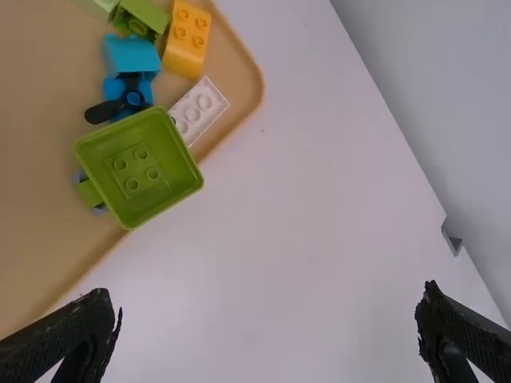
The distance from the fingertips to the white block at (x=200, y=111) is 8.1 in.
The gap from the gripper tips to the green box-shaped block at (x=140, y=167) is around 6.6 in.
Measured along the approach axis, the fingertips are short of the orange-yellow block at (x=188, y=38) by 8.3 in.
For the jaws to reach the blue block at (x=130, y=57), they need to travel 3.7 in to the left, 2.5 in up and 6.7 in forward.
